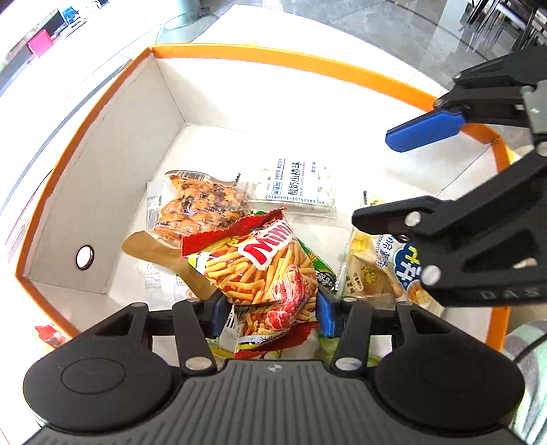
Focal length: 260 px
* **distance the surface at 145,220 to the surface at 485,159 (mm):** 298
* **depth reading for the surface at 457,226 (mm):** 72
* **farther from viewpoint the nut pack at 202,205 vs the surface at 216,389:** nut pack at 202,205
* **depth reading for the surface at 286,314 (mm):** 115
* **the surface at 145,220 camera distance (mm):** 217
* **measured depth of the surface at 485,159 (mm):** 142
